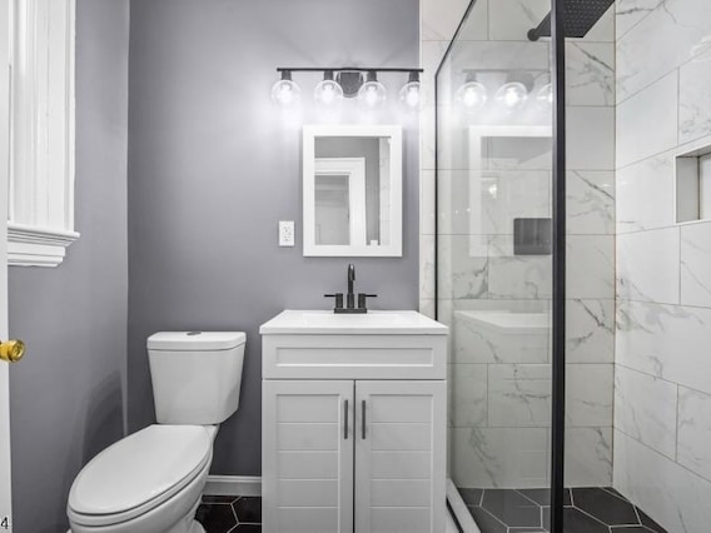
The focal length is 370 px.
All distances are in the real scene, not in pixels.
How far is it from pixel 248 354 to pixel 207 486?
26.3 inches

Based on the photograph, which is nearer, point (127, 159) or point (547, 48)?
point (547, 48)

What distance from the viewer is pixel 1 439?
781mm

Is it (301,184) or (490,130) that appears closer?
(490,130)

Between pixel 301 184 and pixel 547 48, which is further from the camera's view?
pixel 301 184

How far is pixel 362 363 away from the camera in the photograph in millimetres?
1348

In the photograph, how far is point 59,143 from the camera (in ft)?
4.18

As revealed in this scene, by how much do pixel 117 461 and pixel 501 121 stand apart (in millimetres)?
1626

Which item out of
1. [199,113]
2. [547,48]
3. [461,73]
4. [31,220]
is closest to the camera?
[547,48]

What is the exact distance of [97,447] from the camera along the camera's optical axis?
1536mm

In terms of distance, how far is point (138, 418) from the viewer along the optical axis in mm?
1781

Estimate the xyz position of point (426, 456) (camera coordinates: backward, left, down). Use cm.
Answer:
(-133, -25, 68)

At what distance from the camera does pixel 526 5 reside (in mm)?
1033

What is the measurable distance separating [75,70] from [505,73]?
5.16 feet

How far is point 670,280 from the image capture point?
57.5 inches

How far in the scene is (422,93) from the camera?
5.99 feet

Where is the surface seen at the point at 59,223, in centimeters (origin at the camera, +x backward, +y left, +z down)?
(-127, 105, -15)

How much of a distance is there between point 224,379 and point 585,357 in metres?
1.59

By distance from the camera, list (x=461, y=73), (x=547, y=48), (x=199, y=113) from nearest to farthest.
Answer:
(x=547, y=48)
(x=461, y=73)
(x=199, y=113)

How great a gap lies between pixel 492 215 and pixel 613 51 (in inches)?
43.6

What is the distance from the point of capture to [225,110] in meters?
1.79

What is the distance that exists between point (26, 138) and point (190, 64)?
0.89m

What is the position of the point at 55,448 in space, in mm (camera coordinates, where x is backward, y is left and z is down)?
(-1282, 1072, 650)
